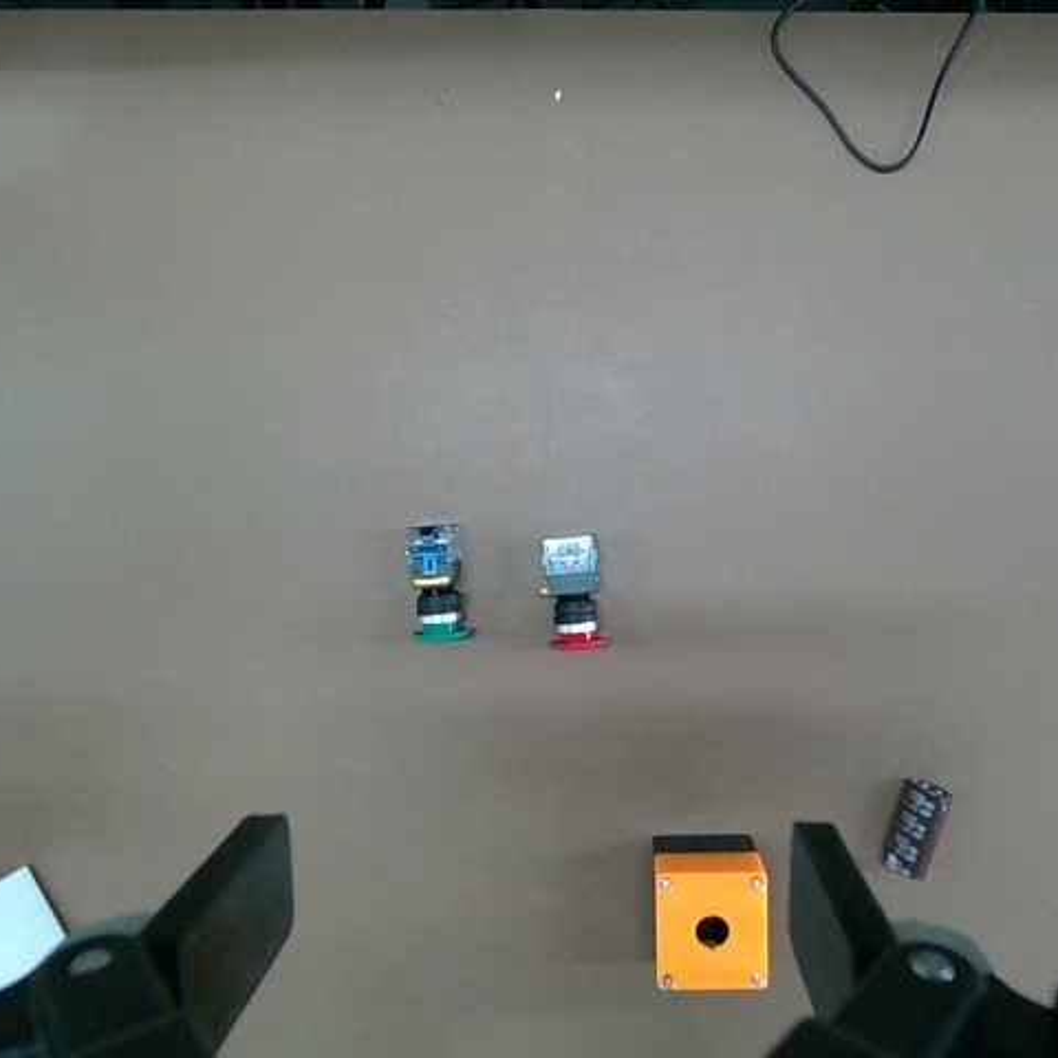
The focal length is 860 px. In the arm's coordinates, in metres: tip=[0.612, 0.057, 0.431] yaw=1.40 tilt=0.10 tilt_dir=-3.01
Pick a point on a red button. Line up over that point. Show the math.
Red button: pixel (576, 591)
Going straight down, the gripper lands at: (602, 603)
Offset right in the image ≈ -0.017 m
Offset up in the image ≈ 0.011 m
Image right, in the arm's axes = (cos(yaw), sin(yaw)) = (cos(1.40), sin(1.40)) = (0.170, 0.985)
Image up, in the arm's axes = (-sin(yaw), cos(yaw)) = (-0.985, 0.170)
Move = offset right × image right + offset up × image up = -0.017 × (0.170, 0.985) + 0.011 × (-0.985, 0.170) = (-0.014, -0.015) m
New position = tip + move = (0.612, 0.057) + (-0.014, -0.015) = (0.598, 0.042) m
Distance to move = √((-0.014)² + (-0.015)²) = 0.021 m
Lined up to begin with (within 0.02 m)? 0.021 ≥ 0.02, so no
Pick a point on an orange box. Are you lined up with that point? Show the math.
Orange box: pixel (710, 915)
Going straight down, the gripper lands at: (602, 603)
Offset right in the image ≈ 0.069 m
Offset up in the image ≈ -0.198 m
Image right, in the arm's axes = (cos(yaw), sin(yaw)) = (cos(1.40), sin(1.40)) = (0.170, 0.985)
Image up, in the arm's axes = (-sin(yaw), cos(yaw)) = (-0.985, 0.170)
Move = offset right × image right + offset up × image up = 0.069 × (0.170, 0.985) + (-0.198) × (-0.985, 0.170) = (0.207, 0.034) m
New position = tip + move = (0.612, 0.057) + (0.207, 0.034) = (0.819, 0.091) m
Distance to move = √(0.207² + 0.034²) = 0.210 m
Lined up (within 0.02 m)? 0.210 ≥ 0.02, so no
